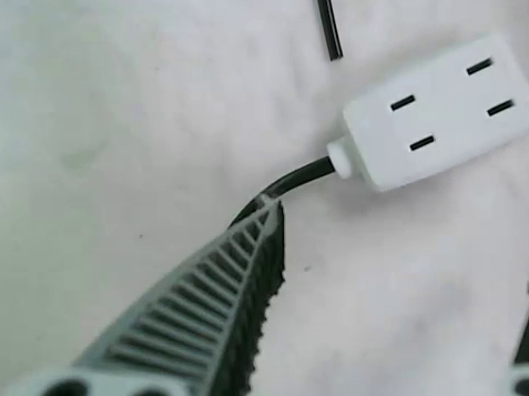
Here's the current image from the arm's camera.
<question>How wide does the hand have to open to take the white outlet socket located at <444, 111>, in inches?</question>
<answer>roughly 1.1 in</answer>
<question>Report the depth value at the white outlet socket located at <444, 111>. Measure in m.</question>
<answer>roughly 0.131 m</answer>
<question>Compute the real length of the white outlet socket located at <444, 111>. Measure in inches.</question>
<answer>roughly 2.2 in</answer>
